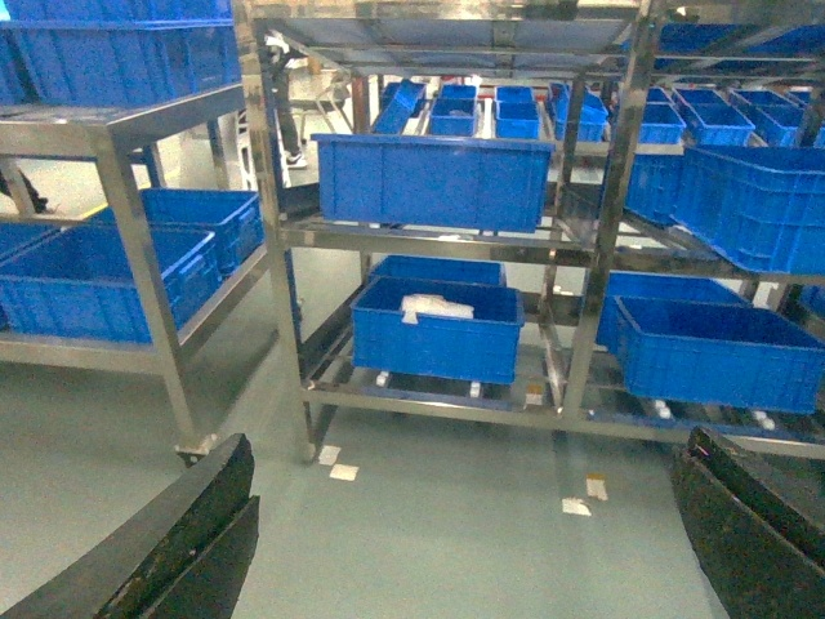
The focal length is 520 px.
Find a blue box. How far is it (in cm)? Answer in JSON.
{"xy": [473, 183], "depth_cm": 102.7}
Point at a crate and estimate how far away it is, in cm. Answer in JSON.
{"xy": [442, 347], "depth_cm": 129.2}
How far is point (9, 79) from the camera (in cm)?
118.5
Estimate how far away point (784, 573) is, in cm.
7.7
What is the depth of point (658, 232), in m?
1.302
